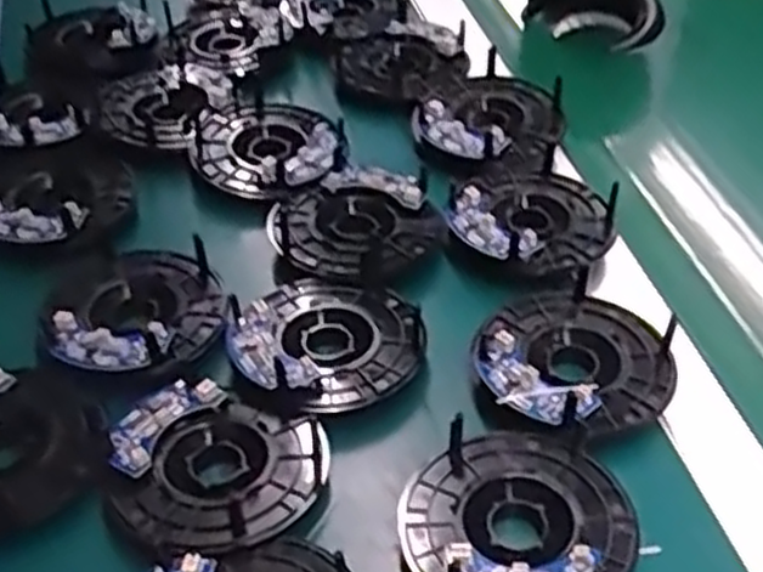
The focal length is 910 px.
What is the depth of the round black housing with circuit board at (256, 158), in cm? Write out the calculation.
Opposite edges: (188, 147), (344, 147)
Physical size: about 10.4 cm
Size in pixels = 344 - 188 = 156 px
Distance = focal length * physical size / size in pixels = 910 * 10.4 / 156 = 60.7 cm
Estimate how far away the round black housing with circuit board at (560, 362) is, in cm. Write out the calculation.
Opposite edges: (472, 356), (675, 357)
Physical size: about 10.4 cm
Size in pixels = sqrt((675 - 472)^2 + (357 - 356)^2) = 203 px
Distance = focal length * physical size / size in pixels = 910 * 10.4 / 203 = 46.6 cm
